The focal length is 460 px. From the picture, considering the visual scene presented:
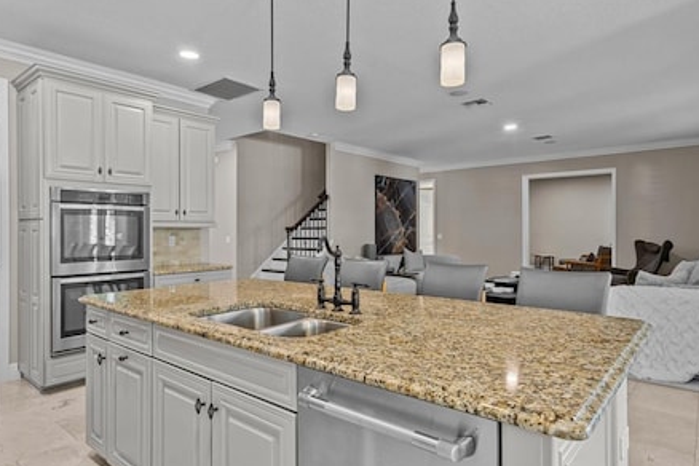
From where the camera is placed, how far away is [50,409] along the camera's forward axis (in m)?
3.18

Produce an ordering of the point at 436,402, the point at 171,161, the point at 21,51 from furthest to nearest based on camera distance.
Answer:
the point at 171,161
the point at 21,51
the point at 436,402

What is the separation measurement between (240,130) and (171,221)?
105 inches

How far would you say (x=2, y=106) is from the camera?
3675 mm

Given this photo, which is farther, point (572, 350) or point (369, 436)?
point (572, 350)

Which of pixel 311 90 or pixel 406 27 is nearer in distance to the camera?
pixel 406 27

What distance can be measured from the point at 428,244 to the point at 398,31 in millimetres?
7738

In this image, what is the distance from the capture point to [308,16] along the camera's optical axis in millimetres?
3139

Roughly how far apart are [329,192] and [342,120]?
5.71 feet

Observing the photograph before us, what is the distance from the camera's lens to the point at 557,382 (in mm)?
1125

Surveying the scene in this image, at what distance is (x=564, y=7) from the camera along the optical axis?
3024mm

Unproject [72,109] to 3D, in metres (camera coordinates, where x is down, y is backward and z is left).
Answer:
(-0.98, -3.58, 2.20)

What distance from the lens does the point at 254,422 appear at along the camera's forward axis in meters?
1.51

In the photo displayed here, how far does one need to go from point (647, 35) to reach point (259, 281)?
11.1 feet

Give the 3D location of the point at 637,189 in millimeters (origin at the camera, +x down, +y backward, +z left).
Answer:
(-750, -8000, -4887)

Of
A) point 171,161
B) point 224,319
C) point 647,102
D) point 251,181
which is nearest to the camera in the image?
point 224,319

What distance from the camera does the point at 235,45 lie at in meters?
3.62

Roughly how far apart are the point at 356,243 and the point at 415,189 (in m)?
2.24

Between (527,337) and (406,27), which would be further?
(406,27)

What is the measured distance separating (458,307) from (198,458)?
1300 millimetres

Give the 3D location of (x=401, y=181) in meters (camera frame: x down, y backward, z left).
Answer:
(-1.04, -9.25, -1.02)

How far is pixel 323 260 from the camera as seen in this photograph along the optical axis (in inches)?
135

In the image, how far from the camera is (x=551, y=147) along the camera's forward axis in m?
8.15
